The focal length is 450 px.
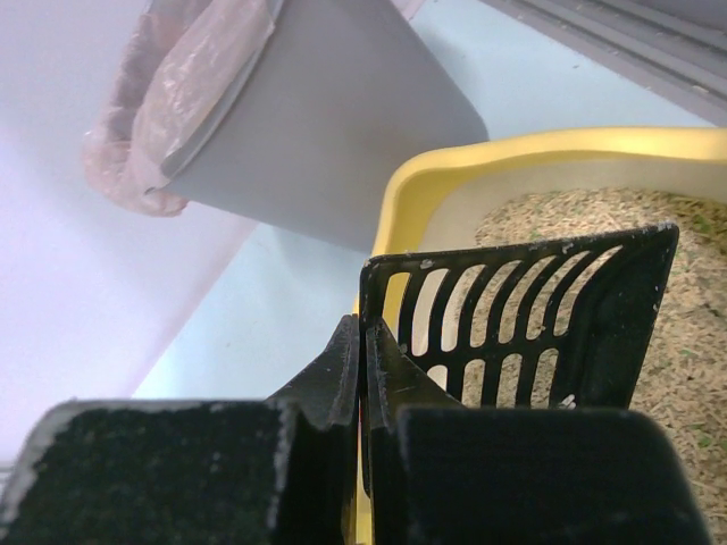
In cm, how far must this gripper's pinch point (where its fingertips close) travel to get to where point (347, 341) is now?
3.3

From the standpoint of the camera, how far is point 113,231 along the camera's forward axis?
60.9 centimetres

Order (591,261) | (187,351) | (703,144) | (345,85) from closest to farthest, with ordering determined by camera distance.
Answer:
(591,261)
(703,144)
(345,85)
(187,351)

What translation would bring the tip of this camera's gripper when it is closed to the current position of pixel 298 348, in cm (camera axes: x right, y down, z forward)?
(-8.5, 7.3, 39.8)

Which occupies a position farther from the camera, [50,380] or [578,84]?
[50,380]

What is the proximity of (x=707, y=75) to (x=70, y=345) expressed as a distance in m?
0.872

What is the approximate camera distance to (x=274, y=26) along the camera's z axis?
222mm

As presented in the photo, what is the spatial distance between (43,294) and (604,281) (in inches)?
28.58

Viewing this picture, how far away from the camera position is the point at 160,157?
22.8 cm

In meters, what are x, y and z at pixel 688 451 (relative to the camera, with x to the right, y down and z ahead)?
(0.185, 0.101, 0.253)

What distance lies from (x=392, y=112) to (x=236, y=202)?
128mm

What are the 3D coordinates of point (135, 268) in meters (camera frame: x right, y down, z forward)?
(-0.351, -0.010, 0.665)

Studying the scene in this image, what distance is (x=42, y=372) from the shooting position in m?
0.731

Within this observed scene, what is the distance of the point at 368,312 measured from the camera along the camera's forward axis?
0.456 ft

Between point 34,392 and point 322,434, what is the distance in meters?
0.927

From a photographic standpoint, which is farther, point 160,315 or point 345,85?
point 160,315

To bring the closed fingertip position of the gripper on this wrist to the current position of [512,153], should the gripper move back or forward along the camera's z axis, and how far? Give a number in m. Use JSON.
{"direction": "forward", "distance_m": 0.089}

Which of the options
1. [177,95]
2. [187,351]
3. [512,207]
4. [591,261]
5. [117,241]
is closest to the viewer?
[591,261]

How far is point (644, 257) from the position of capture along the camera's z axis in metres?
0.157

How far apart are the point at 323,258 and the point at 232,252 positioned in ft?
0.740

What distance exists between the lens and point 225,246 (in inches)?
27.76

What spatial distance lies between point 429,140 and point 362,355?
0.908 feet

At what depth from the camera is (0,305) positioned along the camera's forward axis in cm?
61.8

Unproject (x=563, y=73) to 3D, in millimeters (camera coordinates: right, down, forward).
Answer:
(174, -180, 392)

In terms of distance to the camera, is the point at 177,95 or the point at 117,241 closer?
the point at 177,95

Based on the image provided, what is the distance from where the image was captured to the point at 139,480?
0.101 feet

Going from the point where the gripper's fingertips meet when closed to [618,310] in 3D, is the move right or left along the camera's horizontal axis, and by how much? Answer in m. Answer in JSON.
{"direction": "right", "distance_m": 0.097}
